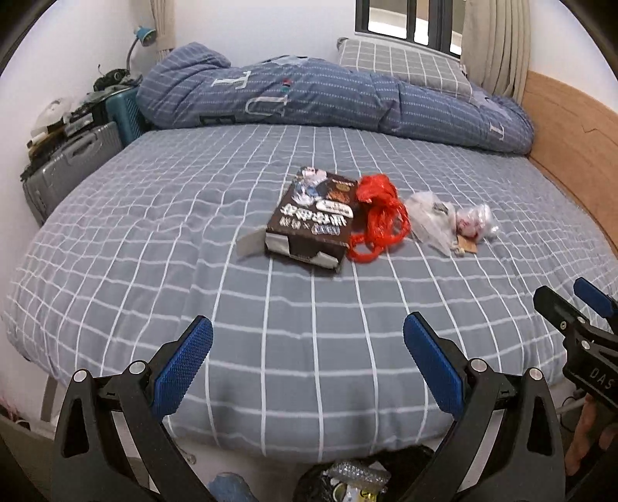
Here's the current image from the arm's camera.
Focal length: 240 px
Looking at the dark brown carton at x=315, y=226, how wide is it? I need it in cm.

8.9 centimeters

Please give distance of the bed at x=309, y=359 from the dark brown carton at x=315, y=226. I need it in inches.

5.4 inches

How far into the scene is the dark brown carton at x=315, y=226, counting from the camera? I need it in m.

0.255 meters

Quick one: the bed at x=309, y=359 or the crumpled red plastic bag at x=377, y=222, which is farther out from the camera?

The crumpled red plastic bag

